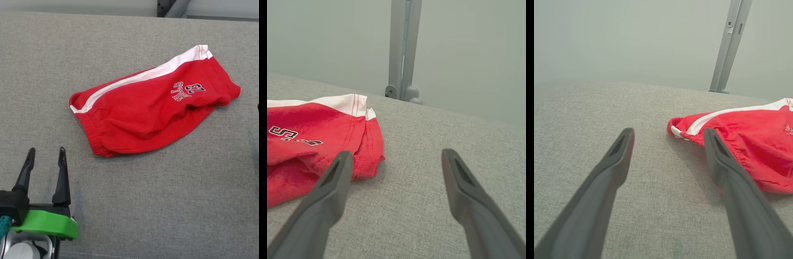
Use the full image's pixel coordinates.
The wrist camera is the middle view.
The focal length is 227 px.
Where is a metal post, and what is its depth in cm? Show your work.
Pixel: (405, 34)
Opposite edges: (390, 36), (417, 38)
Size in pixels = √((417 − 390)² + (38 − 36)²) = 27 px
True size ≈ 7.2 cm
Distance = focal length × true size / size in pixels = 227 × 7.2 / 27 = 60.5 cm
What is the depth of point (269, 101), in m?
0.25
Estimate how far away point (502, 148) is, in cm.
27.4
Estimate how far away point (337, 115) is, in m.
0.27
